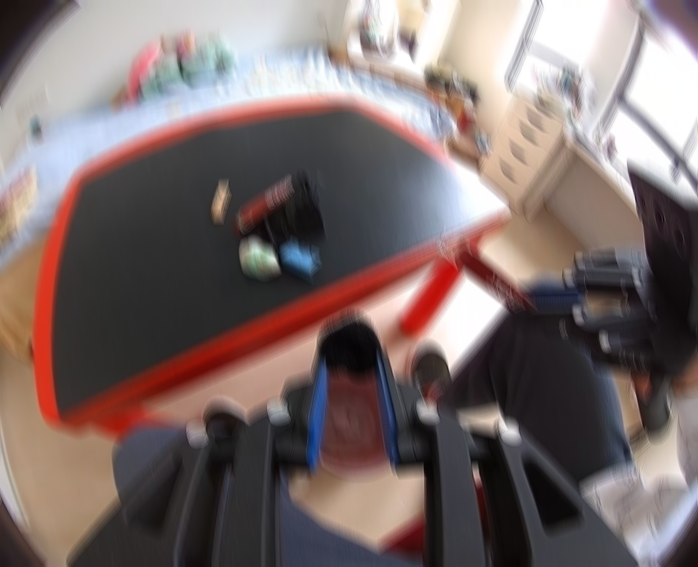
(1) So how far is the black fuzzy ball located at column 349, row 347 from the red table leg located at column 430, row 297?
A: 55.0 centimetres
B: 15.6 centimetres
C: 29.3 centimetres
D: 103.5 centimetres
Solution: A
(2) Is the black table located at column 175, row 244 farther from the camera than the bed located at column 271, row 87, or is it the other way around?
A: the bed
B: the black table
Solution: A
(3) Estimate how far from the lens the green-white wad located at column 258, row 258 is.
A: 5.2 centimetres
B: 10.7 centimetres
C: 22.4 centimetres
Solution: C
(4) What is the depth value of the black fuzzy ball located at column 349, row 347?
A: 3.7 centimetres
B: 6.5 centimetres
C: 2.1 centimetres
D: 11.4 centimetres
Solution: D
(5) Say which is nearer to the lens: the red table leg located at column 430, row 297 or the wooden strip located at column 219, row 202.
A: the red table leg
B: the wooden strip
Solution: B
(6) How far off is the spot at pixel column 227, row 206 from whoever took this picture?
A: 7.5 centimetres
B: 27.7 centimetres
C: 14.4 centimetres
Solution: B
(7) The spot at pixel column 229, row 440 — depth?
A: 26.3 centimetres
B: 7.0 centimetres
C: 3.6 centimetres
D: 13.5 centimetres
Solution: B
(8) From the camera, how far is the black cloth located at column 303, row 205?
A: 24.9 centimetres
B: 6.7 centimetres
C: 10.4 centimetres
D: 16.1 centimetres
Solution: A
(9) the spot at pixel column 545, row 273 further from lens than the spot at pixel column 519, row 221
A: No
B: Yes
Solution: A
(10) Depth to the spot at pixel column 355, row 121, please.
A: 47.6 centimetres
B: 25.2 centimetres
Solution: A
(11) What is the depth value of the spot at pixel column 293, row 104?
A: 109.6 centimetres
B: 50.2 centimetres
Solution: B
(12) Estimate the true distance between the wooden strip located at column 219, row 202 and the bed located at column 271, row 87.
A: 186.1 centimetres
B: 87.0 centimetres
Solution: B
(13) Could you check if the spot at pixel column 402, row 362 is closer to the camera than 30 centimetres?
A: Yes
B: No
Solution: B
